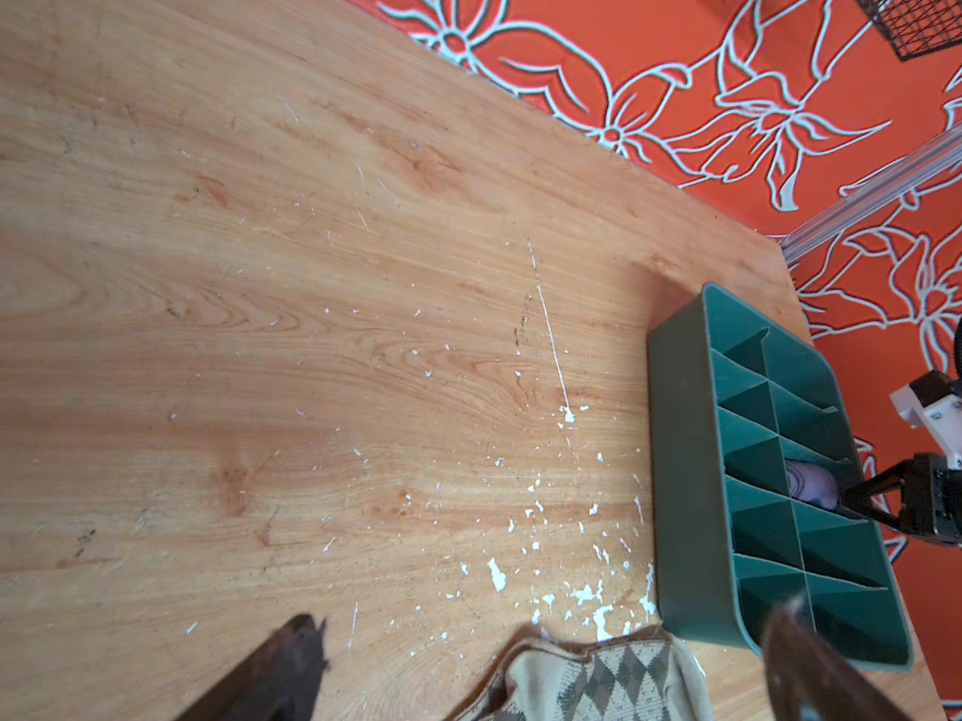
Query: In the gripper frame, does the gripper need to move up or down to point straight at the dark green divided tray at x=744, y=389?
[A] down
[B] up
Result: A
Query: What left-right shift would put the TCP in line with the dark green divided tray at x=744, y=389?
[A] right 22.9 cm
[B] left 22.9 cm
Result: A
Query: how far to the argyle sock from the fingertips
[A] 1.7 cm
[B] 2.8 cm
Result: B
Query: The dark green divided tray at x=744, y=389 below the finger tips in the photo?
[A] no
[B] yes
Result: A
